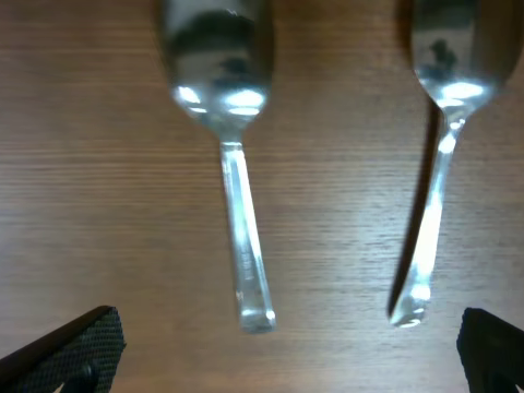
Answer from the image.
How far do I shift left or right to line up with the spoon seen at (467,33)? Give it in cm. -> Right by 6.8 cm.
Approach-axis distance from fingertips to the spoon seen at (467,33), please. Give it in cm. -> Around 7.4 cm.
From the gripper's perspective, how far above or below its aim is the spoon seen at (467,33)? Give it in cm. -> Up by 7.2 cm.
